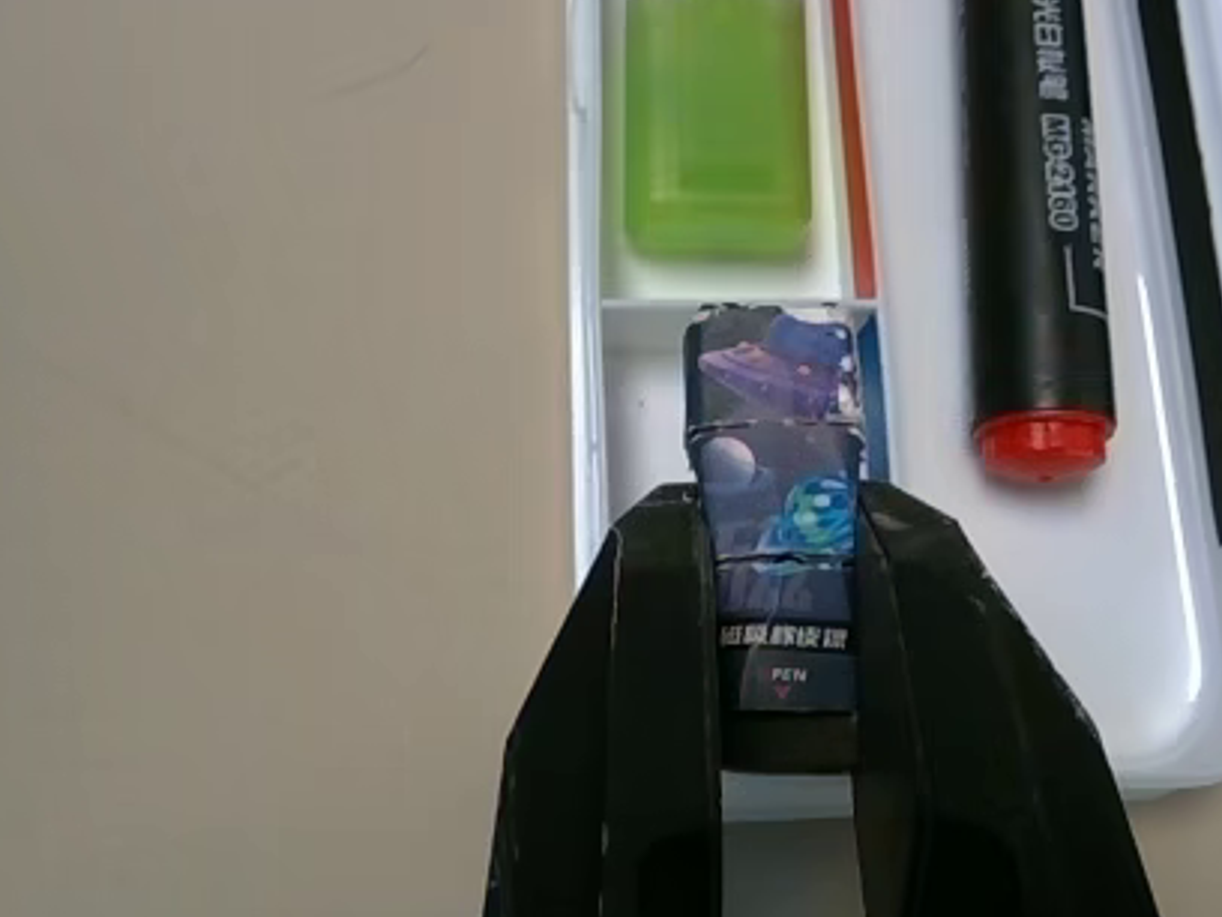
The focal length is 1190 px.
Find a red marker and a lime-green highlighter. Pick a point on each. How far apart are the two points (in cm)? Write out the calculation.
Red marker: pixel (1034, 220), depth ~ 15.7 cm
Lime-green highlighter: pixel (708, 130), depth ~ 15.4 cm
Difference across the image ~ 4.5 cm
Depth difference = 15.7 - 15.4 = 0.3 cm
Distance = sqrt(difference across the image**2 + depth difference**2) = sqrt(4.5**2 + 0.3**2) = 4.5 cm
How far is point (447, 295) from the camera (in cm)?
17.3
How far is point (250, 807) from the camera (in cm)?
15.3
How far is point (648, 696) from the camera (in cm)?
9.2
